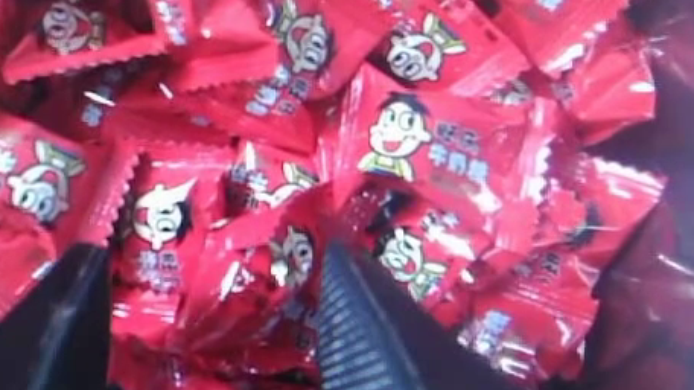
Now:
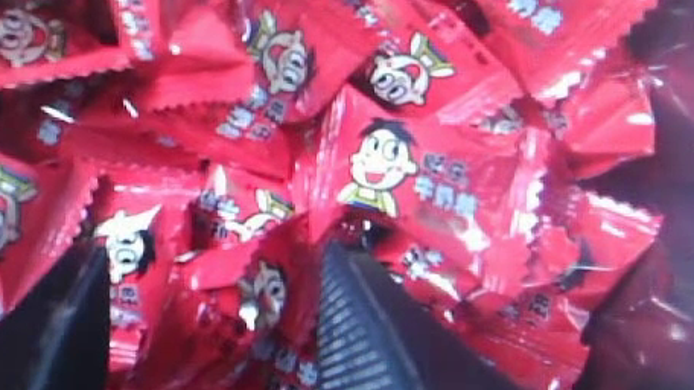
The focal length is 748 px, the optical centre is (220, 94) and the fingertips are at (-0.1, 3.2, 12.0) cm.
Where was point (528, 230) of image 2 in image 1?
[537, 193]
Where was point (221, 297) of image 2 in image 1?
[253, 256]
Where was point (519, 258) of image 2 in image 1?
[530, 219]
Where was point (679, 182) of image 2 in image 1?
[681, 145]
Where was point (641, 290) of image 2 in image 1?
[648, 248]
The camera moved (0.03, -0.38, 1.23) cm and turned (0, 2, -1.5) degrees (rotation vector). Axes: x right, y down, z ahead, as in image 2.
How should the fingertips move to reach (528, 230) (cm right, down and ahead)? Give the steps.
Same point in image 1: (537, 193)
Lens distortion: small
Corrected for the turn = (537, 193) rotated by (0, -2, 1.5) degrees = (504, 199)
Disparity in y = 199 − 230 = -31 px
Pixels from centre = 199 − 94 = 105 px
Depth = (focal length × move down − pixels from centre × move ahead) / disparity = (748 × (-0.38) − 105 × 1.23) / (-31) = (-284.24 − 129.15) / (-31) = -413.39 / (-31) = 13.3 cm
Right of the camera = (x − centre x) × depth / focal length = (528 − 220) × 13.3 / 748 = 5.5 cm
Down from the camera = (y − centre y) × depth / focal length = (230 − 94) × 13.3 / 748 = 2.4 cm
Offset = (right, down, depth) − fingertips = (5.5, 2.4, 13.3) − (-0.1, 3.2, 12.0) = (5.6, -0.8, 1.3) cm
Is that point where the fingertips would close? no
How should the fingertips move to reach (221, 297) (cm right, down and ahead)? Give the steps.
Same point in image 1: (253, 256)
Lens distortion: small
Corrected for the turn = (253, 256) rotated by (0, -2, 1.5) degrees = (223, 256)
Disparity in y = 256 − 297 = -41 px
Pixels from centre = 256 − 94 = 162 px
Depth = (focal length × move down − pixels from centre × move ahead) / disparity = (748 × (-0.38) − 162 × 1.23) / (-41) = (-284.24 − 199.26) / (-41) = -483.5 / (-41) = 11.8 cm
Right of the camera = (x − centre x) × depth / focal length = (221 − 220) × 11.8 / 748 = 0.0 cm
Down from the camera = (y − centre y) × depth / focal length = (297 − 94) × 11.8 / 748 = 3.2 cm
Offset = (right, down, depth) − fingertips = (0.0, 3.2, 11.8) − (-0.1, 3.2, 12.0) = (0.1, 0.0, -0.2) cm
Is that point where the fingertips would close? yes
